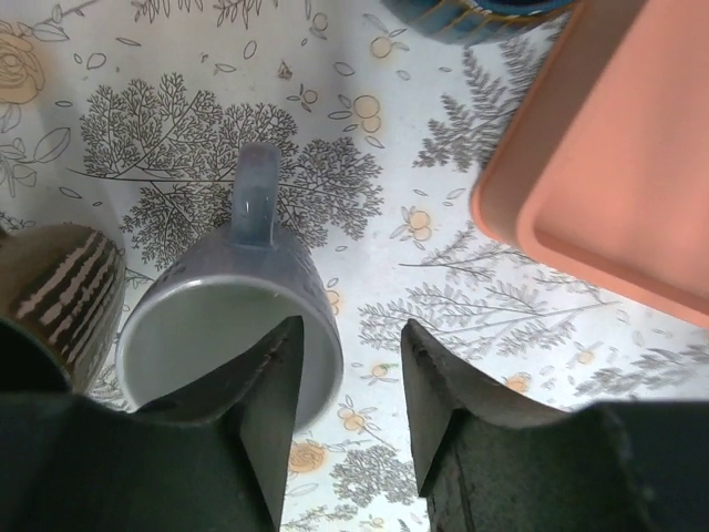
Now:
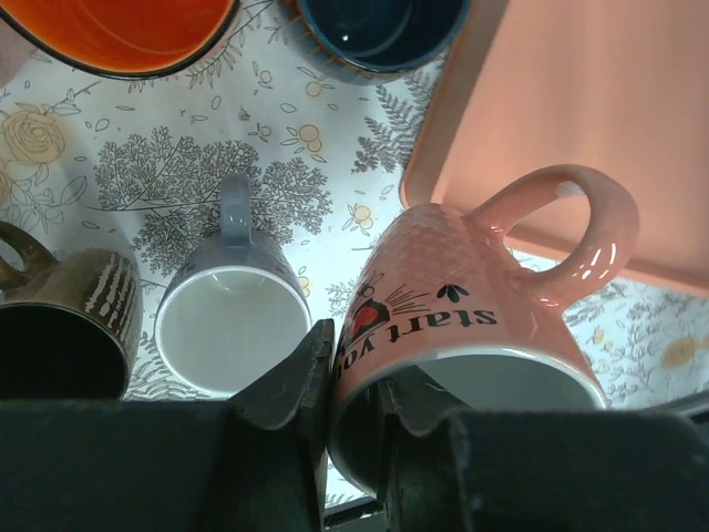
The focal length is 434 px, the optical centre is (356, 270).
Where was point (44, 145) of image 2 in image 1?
[17, 79]
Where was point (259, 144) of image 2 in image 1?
[300, 113]
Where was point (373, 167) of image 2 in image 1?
[443, 163]
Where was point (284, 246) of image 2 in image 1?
[314, 250]
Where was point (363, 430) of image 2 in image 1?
moved
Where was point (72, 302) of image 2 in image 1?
[3, 299]
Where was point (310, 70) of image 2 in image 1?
[382, 19]
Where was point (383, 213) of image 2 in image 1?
[446, 223]
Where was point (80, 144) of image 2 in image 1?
[65, 84]
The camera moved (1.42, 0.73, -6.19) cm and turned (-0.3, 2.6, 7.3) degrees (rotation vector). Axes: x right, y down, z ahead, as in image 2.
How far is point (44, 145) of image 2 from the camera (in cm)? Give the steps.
In image 1: (17, 79)
Lens distortion: small
Without the rotation = (17, 79) rotated by (0.3, -2.6, -7.3) degrees = (-40, 117)
Parallax in x = -40 - 44 = -84 px
Pixels from centre = -40 - 356 = -396 px
Depth = (focal length * move right - pixels from centre * move ahead) / parallax = (434 * 1.42 - (-396) * (-6.19)) / (-84) = (616.28 - 2451.24) / (-84) = -1834.96 / (-84) = 21.8 cm
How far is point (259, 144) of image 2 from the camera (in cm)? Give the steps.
In image 1: (300, 113)
Lens distortion: small
Without the rotation = (300, 113) rotated by (0.3, -2.6, -7.3) degrees = (260, 119)
Parallax in y = 119 - 144 = -25 px
Pixels from centre = 119 - 270 = -151 px
Depth = (focal length * move down - pixels from centre * move ahead) / parallax = (434 * 0.73 - (-151) * (-6.19)) / (-25) = (316.82 - 934.69) / (-25) = -617.87 / (-25) = 24.7 cm
